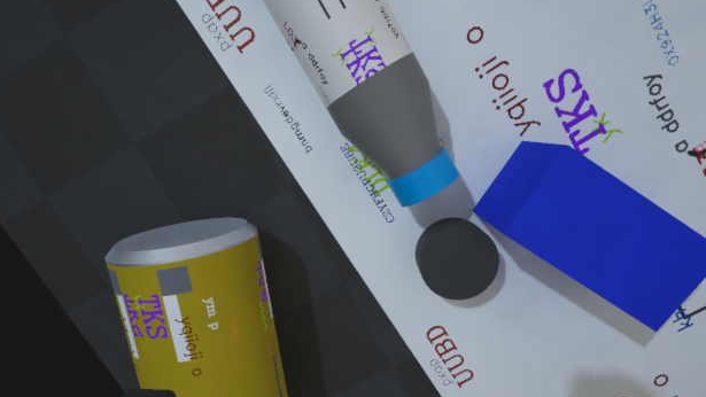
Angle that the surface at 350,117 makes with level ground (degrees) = 43
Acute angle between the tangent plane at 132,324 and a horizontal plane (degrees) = 33
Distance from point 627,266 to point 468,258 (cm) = 6
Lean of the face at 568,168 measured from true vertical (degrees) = 90
